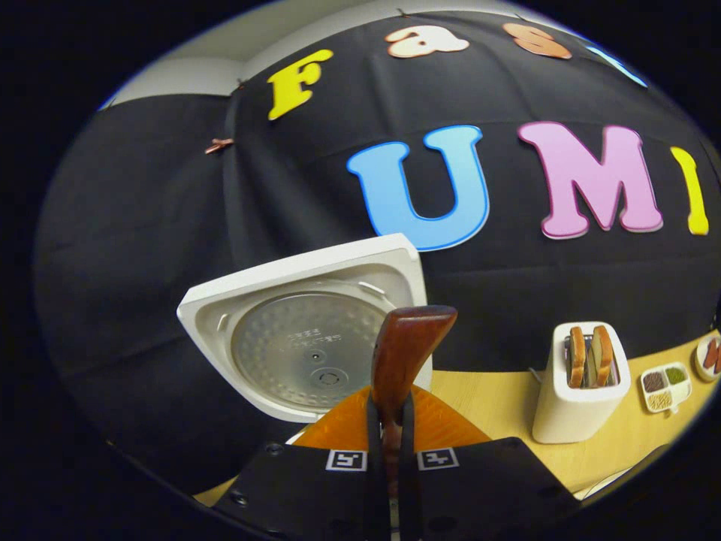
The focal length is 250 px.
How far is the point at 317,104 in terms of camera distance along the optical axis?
53.9 centimetres

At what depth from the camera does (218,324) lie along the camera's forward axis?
193 mm

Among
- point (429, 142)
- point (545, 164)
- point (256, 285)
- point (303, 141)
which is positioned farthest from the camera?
point (303, 141)

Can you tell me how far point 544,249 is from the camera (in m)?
0.407

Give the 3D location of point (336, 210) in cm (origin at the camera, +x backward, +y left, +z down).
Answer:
(-60.3, 6.5, -17.7)

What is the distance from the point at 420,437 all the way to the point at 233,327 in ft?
0.620

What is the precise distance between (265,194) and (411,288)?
23.90 inches

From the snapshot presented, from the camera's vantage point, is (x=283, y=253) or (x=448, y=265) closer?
(x=448, y=265)

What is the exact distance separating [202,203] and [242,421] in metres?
1.019

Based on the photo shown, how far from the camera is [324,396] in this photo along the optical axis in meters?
0.238

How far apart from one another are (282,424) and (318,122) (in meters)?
1.310

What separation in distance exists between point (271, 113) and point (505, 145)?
0.679m

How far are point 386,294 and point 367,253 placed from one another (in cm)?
4.3

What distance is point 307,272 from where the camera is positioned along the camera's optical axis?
17.7 centimetres

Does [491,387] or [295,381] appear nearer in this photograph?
[295,381]

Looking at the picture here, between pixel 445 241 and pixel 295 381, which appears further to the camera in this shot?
pixel 445 241

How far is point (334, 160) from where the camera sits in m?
0.571

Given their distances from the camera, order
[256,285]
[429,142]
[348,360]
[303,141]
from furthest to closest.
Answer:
[303,141] → [429,142] → [348,360] → [256,285]

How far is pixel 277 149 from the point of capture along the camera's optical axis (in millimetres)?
593

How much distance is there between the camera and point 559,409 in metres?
0.177

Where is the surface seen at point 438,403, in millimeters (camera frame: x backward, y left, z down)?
(-98, -37, 76)

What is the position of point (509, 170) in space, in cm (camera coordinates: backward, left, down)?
(-40.1, -31.2, -25.1)

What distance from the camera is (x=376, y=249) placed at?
0.602 ft
